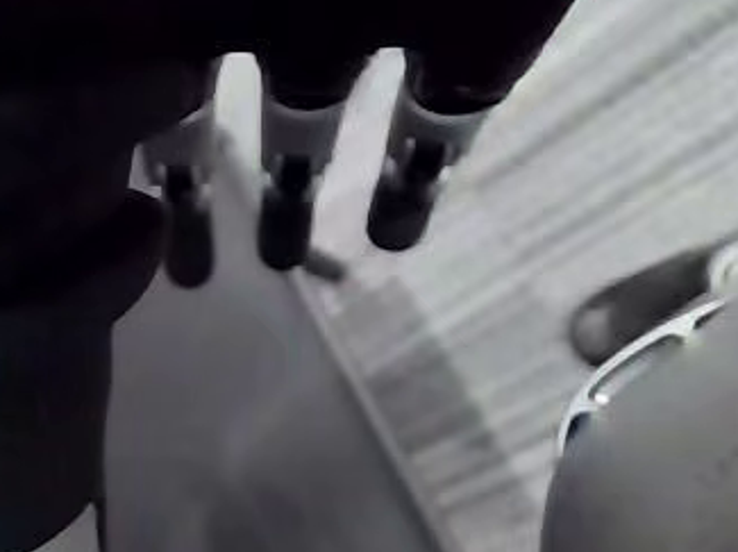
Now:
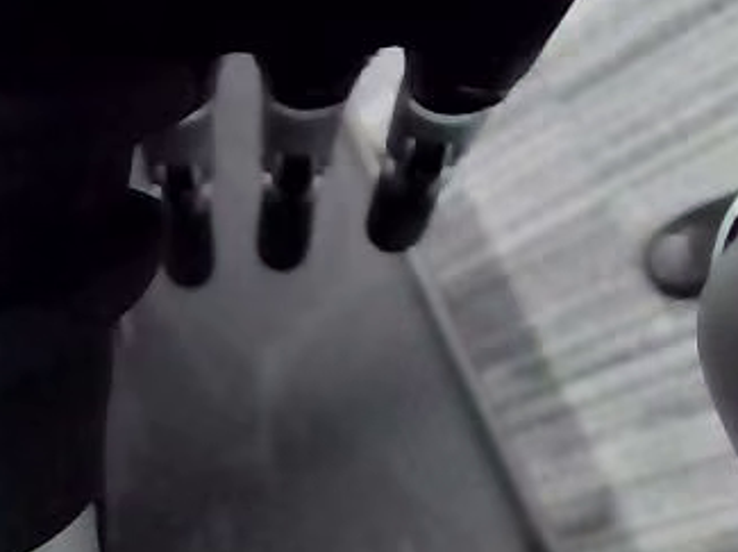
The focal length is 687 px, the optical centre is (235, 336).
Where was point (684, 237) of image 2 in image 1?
[603, 313]
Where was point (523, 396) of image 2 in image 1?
[473, 468]
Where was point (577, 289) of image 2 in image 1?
[512, 365]
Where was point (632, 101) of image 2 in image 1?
[543, 188]
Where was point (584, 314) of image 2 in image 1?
[521, 388]
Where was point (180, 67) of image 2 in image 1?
on the gripper
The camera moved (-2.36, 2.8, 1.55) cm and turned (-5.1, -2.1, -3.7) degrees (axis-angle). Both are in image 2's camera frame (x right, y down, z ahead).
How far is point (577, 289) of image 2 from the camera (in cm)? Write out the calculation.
Match in image 1: (512, 365)
Lens distortion: small
Without the rotation = (512, 365) rotated by (5.1, 2.1, 3.7) degrees = (541, 323)
Parallax in x = 541 - 577 = -36 px
Pixels from centre = 541 - 235 = 306 px
Depth = (focal length * move right - pixels from centre * move ahead) / parallax = (687 * (-2.36) - 306 * 1.55) / (-36) = (-1621.32 - 474.3) / (-36) = -2095.62 / (-36) = 58.2 cm
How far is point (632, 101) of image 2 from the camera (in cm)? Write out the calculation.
Match in image 1: (543, 188)
Lens distortion: small
Without the rotation = (543, 188) rotated by (5.1, 2.1, 3.7) degrees = (593, 141)
Parallax in y = 141 - 101 = 40 px
Pixels from centre = 141 - 336 = -195 px
Depth = (focal length * move down - pixels from centre * move ahead) / parallax = (687 * 2.8 - (-195) * 1.55) / 40 = (1923.6 - (-302.25)) / 40 = 2225.85 / 40 = 55.6 cm
